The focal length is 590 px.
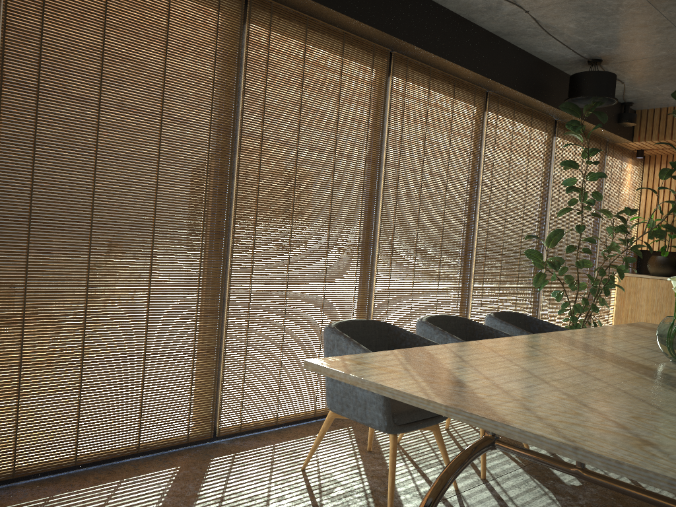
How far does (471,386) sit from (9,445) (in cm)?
248

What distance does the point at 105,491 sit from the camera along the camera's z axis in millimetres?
3165

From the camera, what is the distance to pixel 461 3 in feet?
16.0

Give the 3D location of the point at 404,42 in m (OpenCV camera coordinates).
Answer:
(0.53, -1.69, 4.70)

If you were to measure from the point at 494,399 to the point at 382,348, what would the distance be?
180 centimetres

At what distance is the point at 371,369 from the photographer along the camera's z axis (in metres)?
2.44

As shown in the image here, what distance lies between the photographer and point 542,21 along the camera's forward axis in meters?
5.13

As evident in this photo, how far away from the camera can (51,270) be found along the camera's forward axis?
10.5 ft

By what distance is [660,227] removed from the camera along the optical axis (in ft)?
27.7

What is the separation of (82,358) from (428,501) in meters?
2.11

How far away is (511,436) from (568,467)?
2.60 ft

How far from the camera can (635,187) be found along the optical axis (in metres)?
8.74

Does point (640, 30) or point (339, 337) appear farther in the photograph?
point (640, 30)

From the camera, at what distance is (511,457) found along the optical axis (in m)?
4.18

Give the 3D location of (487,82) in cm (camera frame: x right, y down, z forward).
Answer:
(144, -165, 563)

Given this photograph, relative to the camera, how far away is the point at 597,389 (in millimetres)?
2391

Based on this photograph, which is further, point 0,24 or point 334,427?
point 334,427

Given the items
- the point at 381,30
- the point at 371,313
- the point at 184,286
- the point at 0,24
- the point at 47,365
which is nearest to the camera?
the point at 0,24

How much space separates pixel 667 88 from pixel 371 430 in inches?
219

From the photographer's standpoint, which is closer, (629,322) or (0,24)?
(0,24)

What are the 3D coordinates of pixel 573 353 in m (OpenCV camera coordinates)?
(1.30, 0.55, 3.23)

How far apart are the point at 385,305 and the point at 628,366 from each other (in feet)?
7.82

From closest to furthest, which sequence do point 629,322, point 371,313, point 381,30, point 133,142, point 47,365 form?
point 47,365 → point 133,142 → point 381,30 → point 371,313 → point 629,322
